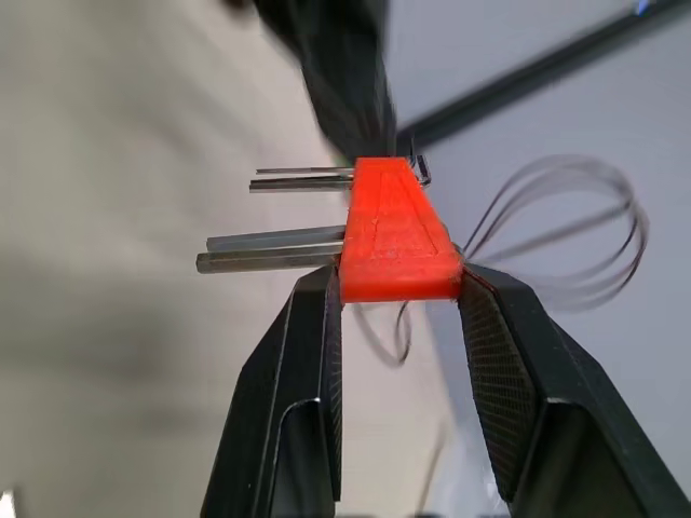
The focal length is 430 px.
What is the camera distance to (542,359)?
63mm

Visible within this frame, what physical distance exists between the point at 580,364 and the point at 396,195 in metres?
0.069

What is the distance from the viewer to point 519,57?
29.09 inches

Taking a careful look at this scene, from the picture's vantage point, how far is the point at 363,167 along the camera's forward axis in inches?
5.43

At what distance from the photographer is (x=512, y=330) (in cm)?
6.8

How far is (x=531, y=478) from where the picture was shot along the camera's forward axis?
0.064m

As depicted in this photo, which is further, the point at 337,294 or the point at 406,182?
the point at 406,182

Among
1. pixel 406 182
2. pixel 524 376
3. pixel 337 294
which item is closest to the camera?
pixel 524 376

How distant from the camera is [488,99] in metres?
0.758

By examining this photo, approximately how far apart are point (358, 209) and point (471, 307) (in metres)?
0.042

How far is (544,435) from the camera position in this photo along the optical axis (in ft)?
0.199

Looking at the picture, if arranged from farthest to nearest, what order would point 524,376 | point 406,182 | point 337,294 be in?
1. point 406,182
2. point 337,294
3. point 524,376

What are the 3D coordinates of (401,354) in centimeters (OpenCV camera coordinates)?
(7.7, 12.5, 54.8)

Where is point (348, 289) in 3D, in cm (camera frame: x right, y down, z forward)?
(0.2, 0.7, 9.6)

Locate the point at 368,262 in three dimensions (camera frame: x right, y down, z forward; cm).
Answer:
(0.6, 0.1, 9.6)

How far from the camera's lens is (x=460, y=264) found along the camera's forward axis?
3.81 inches

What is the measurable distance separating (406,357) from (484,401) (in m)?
0.496

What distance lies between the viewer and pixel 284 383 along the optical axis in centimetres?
6.3

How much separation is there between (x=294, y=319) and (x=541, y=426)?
4.1cm

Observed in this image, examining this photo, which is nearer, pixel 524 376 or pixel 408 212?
pixel 524 376

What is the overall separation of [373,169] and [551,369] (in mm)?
89

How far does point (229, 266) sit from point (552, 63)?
79.4cm
